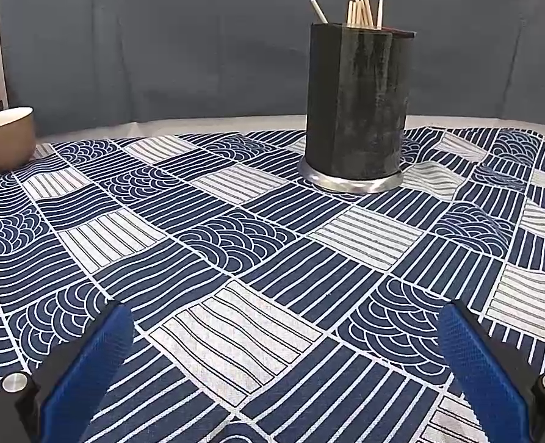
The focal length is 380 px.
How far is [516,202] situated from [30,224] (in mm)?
501

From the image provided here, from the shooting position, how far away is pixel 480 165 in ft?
1.441

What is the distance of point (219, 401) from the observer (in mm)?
170

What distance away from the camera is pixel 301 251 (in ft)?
0.931

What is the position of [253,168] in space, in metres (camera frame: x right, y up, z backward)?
(-0.021, 0.060, -0.422)

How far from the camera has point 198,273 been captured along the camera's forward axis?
259mm

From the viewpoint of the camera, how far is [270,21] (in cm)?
51.2

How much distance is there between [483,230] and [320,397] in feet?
0.750

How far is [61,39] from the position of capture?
1.563 ft

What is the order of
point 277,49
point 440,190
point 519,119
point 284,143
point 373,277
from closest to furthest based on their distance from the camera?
point 373,277, point 440,190, point 284,143, point 277,49, point 519,119

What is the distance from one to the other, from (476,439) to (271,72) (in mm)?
546

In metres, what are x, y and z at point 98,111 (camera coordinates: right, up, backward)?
(-0.285, 0.174, -0.548)

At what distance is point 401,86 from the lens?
336 mm

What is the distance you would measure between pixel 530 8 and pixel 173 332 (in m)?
0.806

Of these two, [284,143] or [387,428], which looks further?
[284,143]

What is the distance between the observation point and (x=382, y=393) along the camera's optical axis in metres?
0.174

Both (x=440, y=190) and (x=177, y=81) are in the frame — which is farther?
(x=177, y=81)

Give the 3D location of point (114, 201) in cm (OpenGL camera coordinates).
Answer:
(-15.5, 1.8, -34.7)

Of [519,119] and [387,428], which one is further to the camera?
[519,119]

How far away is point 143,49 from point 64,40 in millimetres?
136

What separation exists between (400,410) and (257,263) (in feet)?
0.477

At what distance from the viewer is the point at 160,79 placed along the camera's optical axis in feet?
1.763

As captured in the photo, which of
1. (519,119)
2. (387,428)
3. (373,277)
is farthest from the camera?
(519,119)
